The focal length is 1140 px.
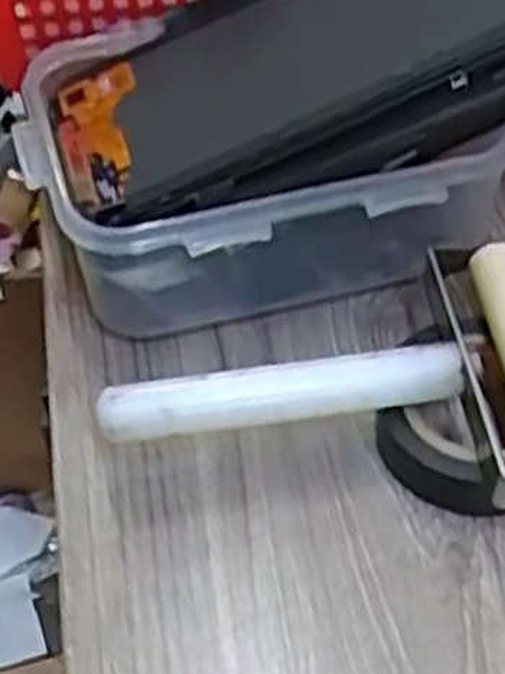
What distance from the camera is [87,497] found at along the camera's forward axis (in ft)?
1.040

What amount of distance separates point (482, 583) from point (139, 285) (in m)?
0.131

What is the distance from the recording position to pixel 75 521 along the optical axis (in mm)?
308

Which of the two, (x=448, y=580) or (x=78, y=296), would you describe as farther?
(x=78, y=296)

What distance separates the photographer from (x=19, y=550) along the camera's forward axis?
3.738ft

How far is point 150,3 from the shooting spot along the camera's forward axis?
39.9 centimetres

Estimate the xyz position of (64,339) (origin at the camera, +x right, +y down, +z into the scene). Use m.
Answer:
(-0.058, 0.001, 0.358)

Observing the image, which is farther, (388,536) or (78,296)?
(78,296)

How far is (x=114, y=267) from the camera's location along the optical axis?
0.332m

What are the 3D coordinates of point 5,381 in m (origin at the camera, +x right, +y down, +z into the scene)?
(-0.224, 0.042, 1.055)

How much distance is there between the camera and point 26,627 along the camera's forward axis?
108.5 centimetres

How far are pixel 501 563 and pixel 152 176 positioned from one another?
0.472ft

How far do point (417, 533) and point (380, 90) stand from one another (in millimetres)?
120

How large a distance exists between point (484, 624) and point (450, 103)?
143mm

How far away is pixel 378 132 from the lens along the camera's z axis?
1.044ft

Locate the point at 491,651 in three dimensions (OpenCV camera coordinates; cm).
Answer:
(6.1, 8.0, 28.3)

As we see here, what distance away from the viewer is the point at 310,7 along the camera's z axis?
0.347 meters

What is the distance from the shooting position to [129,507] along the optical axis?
0.317 metres

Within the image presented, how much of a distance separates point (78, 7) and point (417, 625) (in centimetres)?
23.7

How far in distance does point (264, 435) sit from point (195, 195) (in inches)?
2.71

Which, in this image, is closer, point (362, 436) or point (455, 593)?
point (455, 593)
